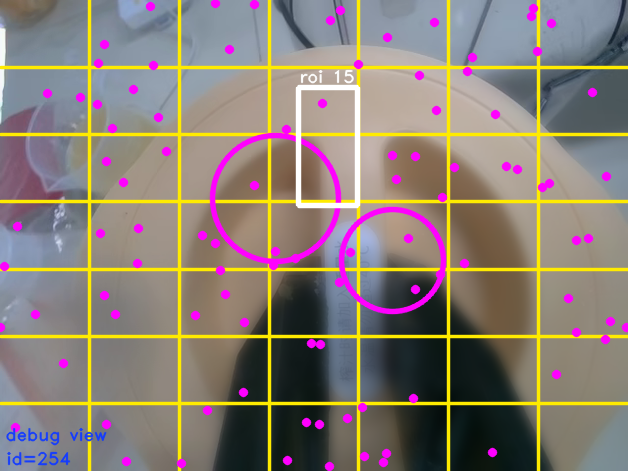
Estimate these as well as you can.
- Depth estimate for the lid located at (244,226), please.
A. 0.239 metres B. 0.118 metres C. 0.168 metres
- B
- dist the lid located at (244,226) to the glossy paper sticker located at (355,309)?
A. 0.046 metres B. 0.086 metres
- A
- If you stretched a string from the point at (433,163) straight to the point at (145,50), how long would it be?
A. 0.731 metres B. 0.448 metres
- B
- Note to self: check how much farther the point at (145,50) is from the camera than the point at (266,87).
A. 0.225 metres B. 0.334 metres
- B
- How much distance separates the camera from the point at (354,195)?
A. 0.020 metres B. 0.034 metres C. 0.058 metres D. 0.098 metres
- D
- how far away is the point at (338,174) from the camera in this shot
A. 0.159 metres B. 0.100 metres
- B
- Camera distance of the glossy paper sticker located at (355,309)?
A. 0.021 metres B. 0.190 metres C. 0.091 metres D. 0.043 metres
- C
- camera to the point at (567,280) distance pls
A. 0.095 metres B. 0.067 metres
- A
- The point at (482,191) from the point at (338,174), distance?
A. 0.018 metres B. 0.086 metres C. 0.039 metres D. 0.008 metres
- C
